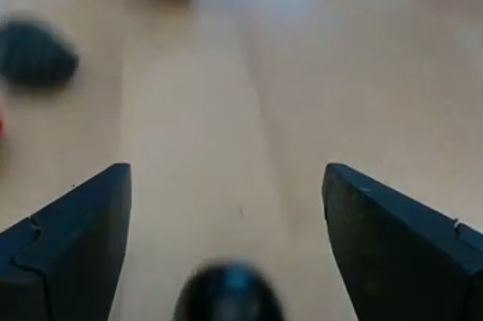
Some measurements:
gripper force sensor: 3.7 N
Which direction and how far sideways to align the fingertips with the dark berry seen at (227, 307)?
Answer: left: 0.2 centimetres
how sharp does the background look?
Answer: it's quite blurry and out of focus.
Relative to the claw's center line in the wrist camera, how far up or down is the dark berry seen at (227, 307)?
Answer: down: 1.7 centimetres
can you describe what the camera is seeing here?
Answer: two dark gripper fingers come in from the left and right sides over a pale, wood-like surface. there's a shiny dark round thing at the bottom between them and a blurry dark lump at the upper left. a small bit of something red just shows at the left edge.
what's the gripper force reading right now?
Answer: 3.7 N
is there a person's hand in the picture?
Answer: no, there isn't
